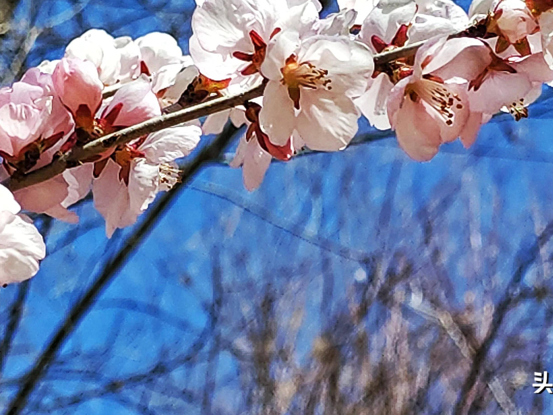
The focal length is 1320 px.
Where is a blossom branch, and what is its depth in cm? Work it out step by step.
Position in the image: (134, 135)
Edge pixels: (8, 184), (264, 85)
Apparent span = √((264 - 8)² + (184 - 85)²) = 274 px
Actual span ≈ 5.0 cm
Depth = focal length · actual span / apparent span = 1320 · 5.0 / 274 = 24.1 cm
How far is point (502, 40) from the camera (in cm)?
25.1
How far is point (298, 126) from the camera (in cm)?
25.3
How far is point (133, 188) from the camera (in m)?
0.266
